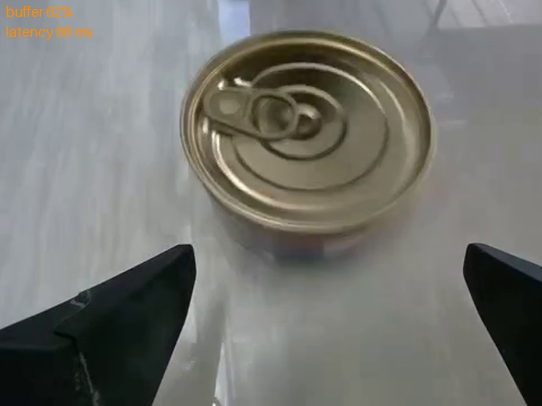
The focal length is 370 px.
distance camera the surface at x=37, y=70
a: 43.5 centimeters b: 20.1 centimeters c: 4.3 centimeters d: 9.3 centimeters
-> b
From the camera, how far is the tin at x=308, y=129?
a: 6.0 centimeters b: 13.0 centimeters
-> b
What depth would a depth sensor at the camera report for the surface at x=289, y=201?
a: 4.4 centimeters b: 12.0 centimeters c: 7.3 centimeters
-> b
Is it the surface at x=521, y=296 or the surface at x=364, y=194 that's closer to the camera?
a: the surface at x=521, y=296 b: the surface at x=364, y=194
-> a
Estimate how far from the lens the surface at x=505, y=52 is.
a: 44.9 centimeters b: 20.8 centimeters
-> b
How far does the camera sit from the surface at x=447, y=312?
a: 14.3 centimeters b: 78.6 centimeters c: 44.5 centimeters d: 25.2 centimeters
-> a
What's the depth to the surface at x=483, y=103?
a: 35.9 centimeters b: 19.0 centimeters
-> b
